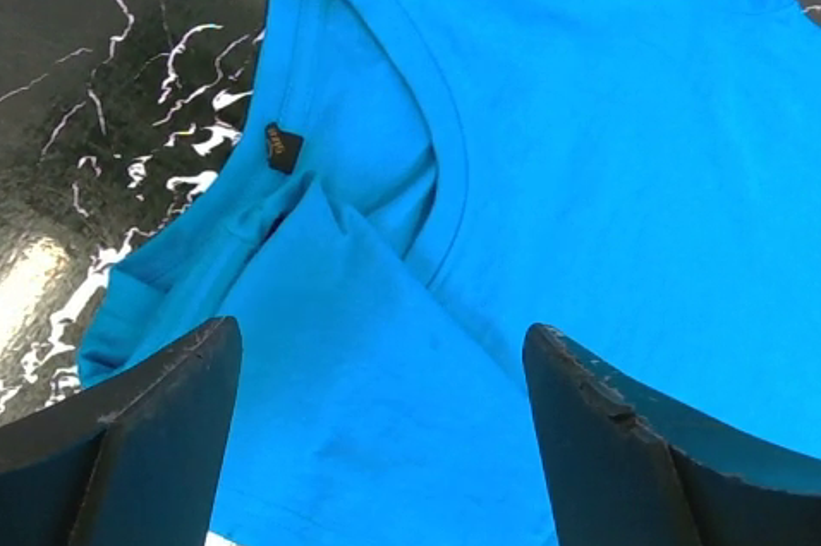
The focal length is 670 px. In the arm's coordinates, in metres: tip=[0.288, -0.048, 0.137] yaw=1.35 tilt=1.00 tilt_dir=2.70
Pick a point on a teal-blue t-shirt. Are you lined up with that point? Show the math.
Teal-blue t-shirt: pixel (569, 105)
Spot straight below the gripper: (291, 335)
Gap right in the picture ≈ 0.128 m
Gap up in the picture ≈ 0.106 m
Picture right, in the arm's axes = (cos(yaw), sin(yaw)) = (cos(1.35), sin(1.35)) = (0.219, 0.976)
Picture up, in the arm's axes = (-sin(yaw), cos(yaw)) = (-0.976, 0.219)
Move = gap right × picture right + gap up × picture up = 0.128 × (0.219, 0.976) + 0.106 × (-0.976, 0.219) = (-0.075, 0.148) m
Target = tip + move = (0.288, -0.048) + (-0.075, 0.148) = (0.213, 0.100) m
Length of the move = √((-0.075)² + 0.148²) = 0.166 m
Lined up (within 0.02 m)? 0.166 ≥ 0.02, so no
